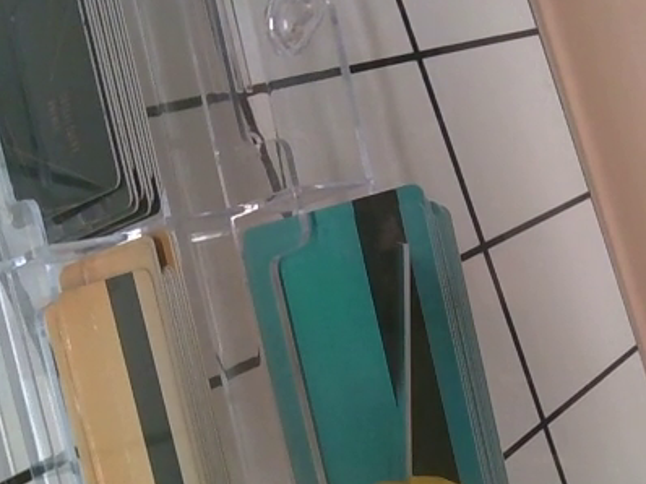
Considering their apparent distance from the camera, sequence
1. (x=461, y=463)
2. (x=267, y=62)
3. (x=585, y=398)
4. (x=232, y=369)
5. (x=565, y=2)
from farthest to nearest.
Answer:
(x=565, y=2)
(x=585, y=398)
(x=267, y=62)
(x=232, y=369)
(x=461, y=463)

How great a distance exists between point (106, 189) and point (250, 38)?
0.131 m

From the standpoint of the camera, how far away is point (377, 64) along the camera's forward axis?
30.0 centimetres

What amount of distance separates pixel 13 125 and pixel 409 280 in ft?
0.367

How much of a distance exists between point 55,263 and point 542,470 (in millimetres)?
256

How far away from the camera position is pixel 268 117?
0.874ft

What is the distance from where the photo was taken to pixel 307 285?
166mm

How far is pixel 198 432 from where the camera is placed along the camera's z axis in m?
0.156

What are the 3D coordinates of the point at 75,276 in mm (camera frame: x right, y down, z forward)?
(-64, 9, 175)

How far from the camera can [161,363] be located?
0.521 ft

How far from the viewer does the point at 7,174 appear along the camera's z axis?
183 millimetres

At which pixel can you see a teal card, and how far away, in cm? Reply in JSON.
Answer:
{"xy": [408, 372], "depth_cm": 15.3}

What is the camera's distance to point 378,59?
0.301 metres

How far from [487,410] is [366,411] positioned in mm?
31

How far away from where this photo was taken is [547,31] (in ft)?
1.204

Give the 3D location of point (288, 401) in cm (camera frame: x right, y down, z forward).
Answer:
(-0.9, 4.3, 17.1)

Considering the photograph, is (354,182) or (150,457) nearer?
(150,457)

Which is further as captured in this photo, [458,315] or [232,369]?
[232,369]
